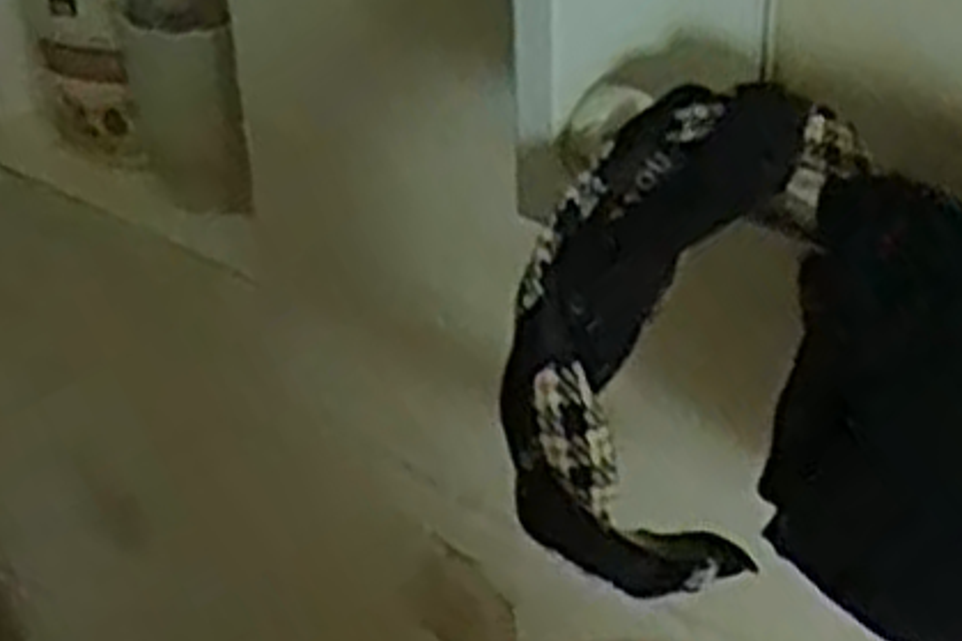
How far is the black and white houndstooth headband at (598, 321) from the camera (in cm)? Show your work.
Edges: (765, 81), (623, 593)
Actual span: about 14.7 cm
Apparent span = sqrt((765 - 623)^2 + (593 - 81)^2) = 531 px
Focal length: about 1550 px
Depth = focal length * actual span / apparent span = 1550 * 14.7 / 531 = 42.9 cm
